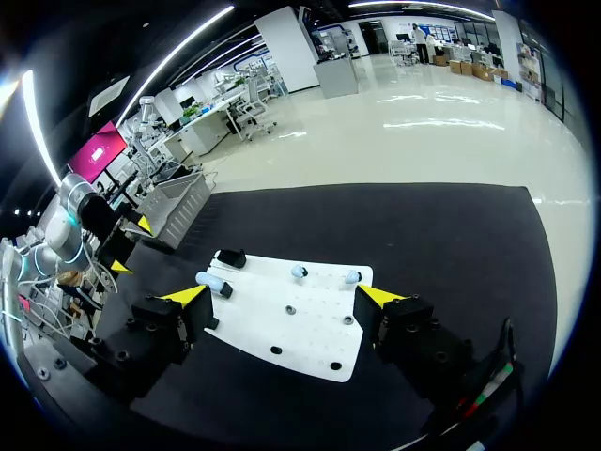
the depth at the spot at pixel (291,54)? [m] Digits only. 3.834
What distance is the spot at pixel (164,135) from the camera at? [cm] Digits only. 386.5
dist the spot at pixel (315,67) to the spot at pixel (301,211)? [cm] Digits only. 379.8
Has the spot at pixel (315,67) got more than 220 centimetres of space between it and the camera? Yes.
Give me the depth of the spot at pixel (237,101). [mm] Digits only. 3264
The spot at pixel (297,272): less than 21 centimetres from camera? No.
